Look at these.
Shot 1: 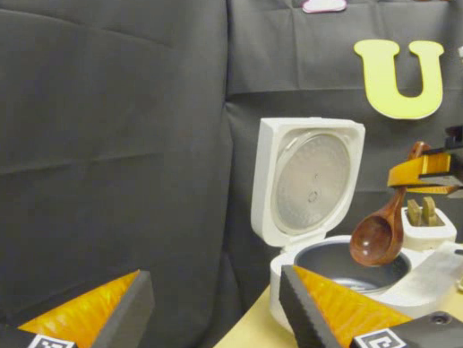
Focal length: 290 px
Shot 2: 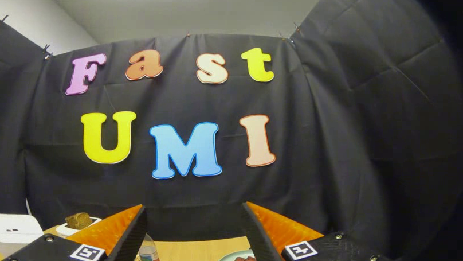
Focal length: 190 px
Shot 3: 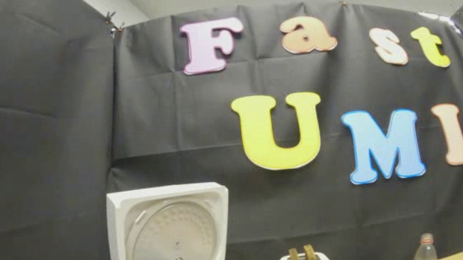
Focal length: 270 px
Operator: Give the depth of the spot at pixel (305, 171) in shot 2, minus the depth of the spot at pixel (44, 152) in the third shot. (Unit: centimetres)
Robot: 23.9 cm
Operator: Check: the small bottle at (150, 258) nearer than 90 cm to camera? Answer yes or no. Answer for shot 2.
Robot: yes
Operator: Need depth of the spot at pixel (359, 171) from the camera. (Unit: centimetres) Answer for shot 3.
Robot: about 95.3 cm
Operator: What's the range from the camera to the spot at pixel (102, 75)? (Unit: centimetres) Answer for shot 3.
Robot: about 113.1 cm
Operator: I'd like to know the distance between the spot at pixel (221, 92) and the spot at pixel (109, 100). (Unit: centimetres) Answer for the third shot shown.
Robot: about 52.1 cm
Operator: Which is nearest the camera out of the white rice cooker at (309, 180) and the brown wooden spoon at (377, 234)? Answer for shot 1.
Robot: the brown wooden spoon
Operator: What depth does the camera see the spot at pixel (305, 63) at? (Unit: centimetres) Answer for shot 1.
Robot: about 102.3 cm
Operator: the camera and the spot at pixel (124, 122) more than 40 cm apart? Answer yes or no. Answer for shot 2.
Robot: yes
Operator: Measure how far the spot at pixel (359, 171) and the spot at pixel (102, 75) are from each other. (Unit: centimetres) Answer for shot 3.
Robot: about 122.0 cm
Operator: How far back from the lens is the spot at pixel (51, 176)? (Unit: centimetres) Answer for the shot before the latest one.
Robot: about 65.1 cm
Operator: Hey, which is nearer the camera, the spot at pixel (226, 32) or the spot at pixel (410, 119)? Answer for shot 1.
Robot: the spot at pixel (410, 119)
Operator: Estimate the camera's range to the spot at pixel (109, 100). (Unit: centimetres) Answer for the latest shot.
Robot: about 114.4 cm
